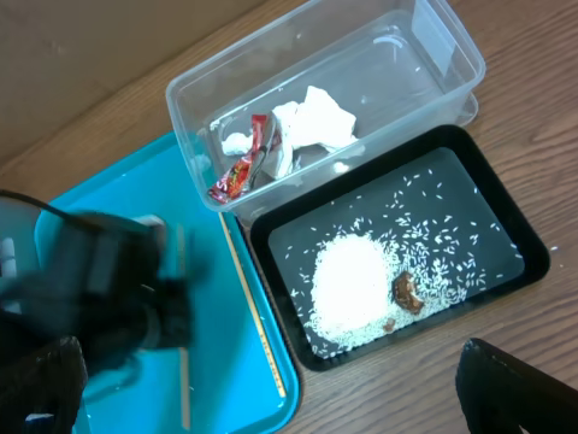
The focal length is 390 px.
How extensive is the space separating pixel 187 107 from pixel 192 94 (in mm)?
19

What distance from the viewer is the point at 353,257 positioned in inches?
18.29

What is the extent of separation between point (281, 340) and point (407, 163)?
0.257 m

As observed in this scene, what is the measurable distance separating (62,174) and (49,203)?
0.164 ft

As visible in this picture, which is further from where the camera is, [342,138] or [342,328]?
[342,138]

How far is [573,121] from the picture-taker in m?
0.444

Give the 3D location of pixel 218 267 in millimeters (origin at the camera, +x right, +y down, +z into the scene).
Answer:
(-92, 65, 504)

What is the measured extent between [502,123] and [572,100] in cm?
7.5

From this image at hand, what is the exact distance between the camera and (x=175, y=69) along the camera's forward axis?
0.605 meters

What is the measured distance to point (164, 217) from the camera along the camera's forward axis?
1.776ft

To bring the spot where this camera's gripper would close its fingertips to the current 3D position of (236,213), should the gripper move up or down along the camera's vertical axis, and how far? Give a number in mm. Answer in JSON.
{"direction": "up", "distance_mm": 38}

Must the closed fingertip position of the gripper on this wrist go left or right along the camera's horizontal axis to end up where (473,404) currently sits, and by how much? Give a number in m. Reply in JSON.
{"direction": "right", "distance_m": 0.047}

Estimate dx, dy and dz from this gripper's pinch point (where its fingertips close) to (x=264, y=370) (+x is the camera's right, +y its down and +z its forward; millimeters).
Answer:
(-24, 146, 363)

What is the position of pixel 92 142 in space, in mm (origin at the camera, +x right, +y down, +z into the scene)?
(-317, -119, 611)

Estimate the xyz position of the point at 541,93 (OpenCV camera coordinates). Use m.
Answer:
(0.289, -0.142, 0.460)

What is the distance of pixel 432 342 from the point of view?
425mm

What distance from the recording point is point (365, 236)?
1.532ft

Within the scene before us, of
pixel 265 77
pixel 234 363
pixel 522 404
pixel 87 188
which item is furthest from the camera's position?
pixel 87 188

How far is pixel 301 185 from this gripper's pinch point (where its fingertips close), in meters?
0.358

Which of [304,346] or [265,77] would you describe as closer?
[304,346]

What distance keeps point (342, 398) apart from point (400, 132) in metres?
0.295

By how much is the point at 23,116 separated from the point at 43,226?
0.175 m

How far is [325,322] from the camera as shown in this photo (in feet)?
1.493

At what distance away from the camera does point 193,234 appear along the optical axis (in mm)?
524

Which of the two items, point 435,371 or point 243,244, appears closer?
point 435,371

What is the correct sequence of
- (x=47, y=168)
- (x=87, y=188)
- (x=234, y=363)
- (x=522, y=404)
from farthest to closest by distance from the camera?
(x=47, y=168), (x=87, y=188), (x=234, y=363), (x=522, y=404)

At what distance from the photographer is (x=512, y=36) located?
484 mm
